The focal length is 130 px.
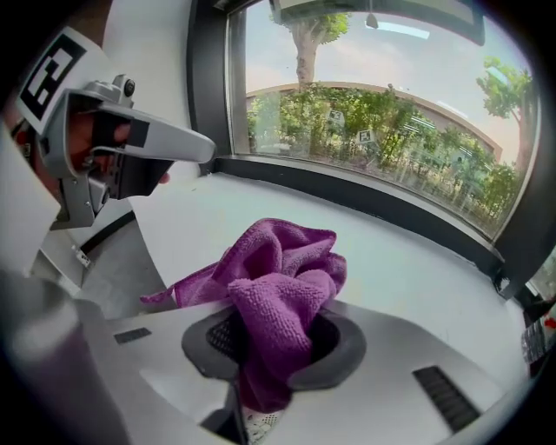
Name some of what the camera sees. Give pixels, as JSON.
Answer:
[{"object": "cloth", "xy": [278, 287]}]

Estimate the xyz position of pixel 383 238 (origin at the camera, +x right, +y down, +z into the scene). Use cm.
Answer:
(17.4, 2.1, 18.1)

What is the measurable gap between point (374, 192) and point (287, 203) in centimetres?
16.6

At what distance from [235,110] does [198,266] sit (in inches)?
19.64

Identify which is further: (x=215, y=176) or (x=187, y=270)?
(x=215, y=176)

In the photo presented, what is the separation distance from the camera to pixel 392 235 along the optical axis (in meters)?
0.184

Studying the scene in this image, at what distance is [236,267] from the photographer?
3.54 inches

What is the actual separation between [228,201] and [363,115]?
355 millimetres

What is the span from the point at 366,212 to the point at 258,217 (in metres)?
0.207

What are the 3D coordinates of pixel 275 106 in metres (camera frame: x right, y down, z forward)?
(-0.006, -0.339, 0.298)

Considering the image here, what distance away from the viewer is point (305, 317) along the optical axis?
61mm

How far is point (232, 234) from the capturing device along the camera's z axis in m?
0.196

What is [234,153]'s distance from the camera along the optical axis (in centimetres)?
44.8

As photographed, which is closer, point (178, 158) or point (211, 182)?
point (178, 158)

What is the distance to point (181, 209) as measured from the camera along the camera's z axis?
9.96 inches

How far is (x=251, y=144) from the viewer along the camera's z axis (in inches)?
16.03

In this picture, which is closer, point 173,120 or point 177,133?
point 177,133

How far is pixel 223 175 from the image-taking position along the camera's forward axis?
401 millimetres
